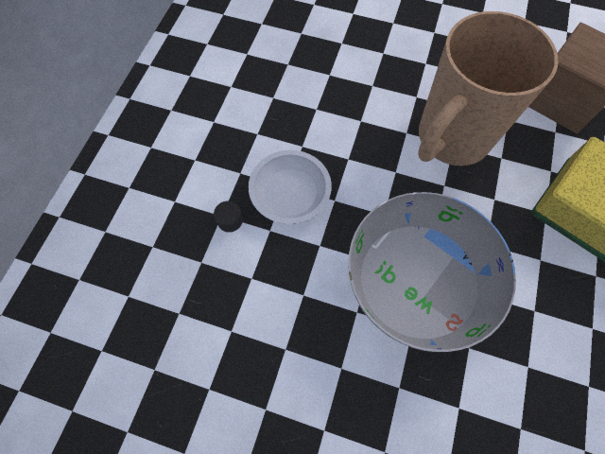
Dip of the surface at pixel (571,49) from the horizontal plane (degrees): 0 degrees
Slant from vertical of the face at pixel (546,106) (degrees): 0 degrees
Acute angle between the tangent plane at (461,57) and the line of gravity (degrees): 3 degrees
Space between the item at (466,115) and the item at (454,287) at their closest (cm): 3 cm
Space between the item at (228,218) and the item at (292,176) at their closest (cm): 1 cm
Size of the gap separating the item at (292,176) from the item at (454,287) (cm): 4 cm
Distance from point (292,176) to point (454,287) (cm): 15 cm
